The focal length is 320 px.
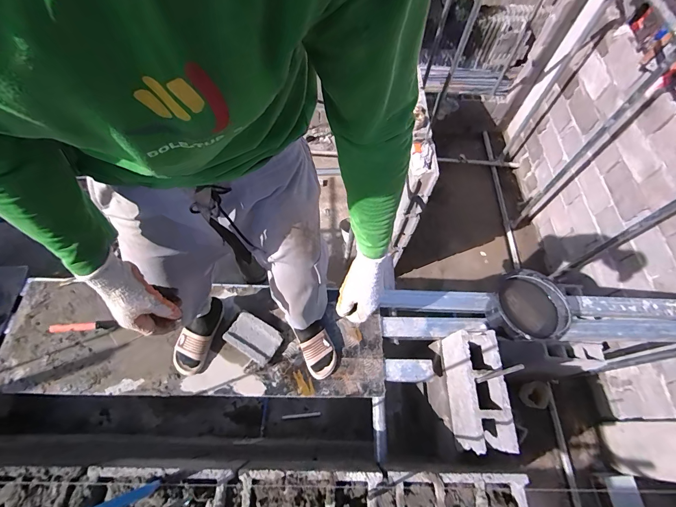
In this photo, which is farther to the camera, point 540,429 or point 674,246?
point 540,429

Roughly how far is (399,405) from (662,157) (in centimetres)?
213.0

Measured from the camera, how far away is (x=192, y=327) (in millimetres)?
1122

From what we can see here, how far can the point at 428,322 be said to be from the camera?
1.25m

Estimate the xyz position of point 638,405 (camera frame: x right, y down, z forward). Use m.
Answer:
(1.853, 0.935, 1.989)

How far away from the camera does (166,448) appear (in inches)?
82.76

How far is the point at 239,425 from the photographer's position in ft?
7.47

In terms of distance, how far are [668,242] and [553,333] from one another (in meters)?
1.39

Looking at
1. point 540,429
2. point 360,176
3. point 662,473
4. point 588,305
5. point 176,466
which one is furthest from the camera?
point 540,429

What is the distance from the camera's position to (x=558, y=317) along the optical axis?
115.3 centimetres

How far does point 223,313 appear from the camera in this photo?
1195 millimetres

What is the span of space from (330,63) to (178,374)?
3.840 ft

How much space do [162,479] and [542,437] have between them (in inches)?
97.28

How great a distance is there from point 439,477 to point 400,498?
118 millimetres

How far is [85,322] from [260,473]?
2.559 feet

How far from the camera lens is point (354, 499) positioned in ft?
2.91

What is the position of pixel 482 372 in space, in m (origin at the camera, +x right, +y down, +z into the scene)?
(0.450, 0.371, 1.005)

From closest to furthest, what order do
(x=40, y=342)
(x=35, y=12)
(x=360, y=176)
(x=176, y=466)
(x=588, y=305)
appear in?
(x=35, y=12) < (x=360, y=176) < (x=176, y=466) < (x=40, y=342) < (x=588, y=305)

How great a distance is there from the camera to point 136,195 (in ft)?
1.60

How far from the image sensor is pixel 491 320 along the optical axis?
1.24 meters

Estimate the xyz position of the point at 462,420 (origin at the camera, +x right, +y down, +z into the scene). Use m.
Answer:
(0.396, 0.530, 1.024)

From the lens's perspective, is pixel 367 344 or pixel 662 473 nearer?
pixel 367 344

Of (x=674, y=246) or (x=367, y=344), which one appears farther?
(x=674, y=246)
